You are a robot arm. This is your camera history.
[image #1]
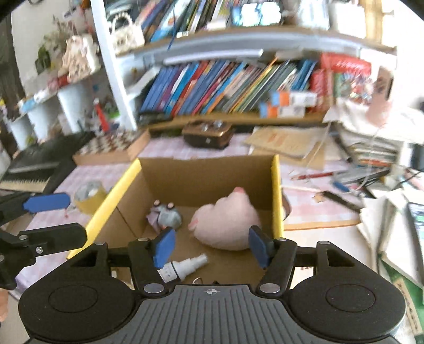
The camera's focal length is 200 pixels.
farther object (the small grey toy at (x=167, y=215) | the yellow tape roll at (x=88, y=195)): the yellow tape roll
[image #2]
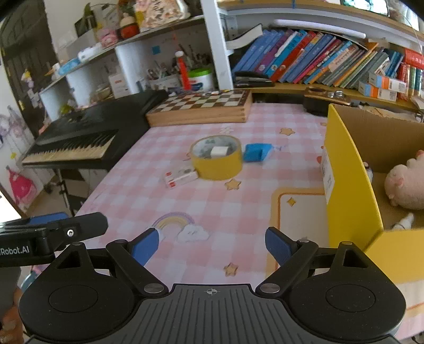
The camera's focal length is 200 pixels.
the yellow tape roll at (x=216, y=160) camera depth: 0.31 m
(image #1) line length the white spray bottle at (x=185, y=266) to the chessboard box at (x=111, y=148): 0.48 m
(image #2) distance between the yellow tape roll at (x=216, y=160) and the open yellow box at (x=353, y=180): 0.20 m
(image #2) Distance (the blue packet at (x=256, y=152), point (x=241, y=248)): 0.18 m
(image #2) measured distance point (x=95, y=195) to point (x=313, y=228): 0.40 m
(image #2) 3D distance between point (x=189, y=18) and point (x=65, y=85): 1.07 m
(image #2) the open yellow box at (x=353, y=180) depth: 0.15 m
